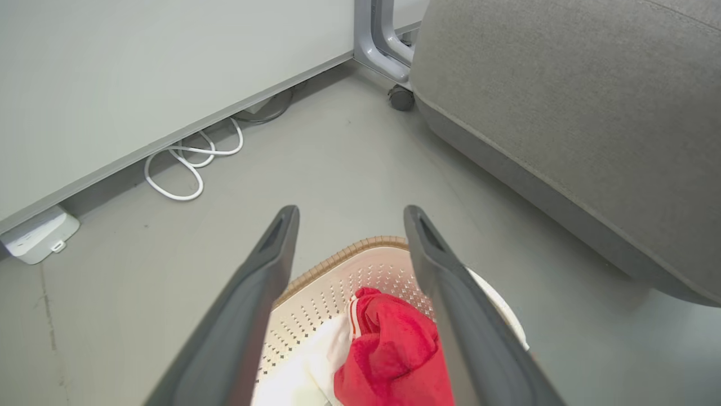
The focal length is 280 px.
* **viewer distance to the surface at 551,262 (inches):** 17.3
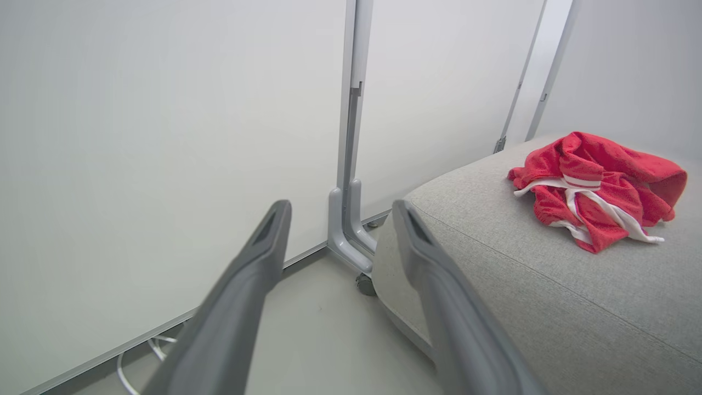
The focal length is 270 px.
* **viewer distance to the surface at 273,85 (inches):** 19.2
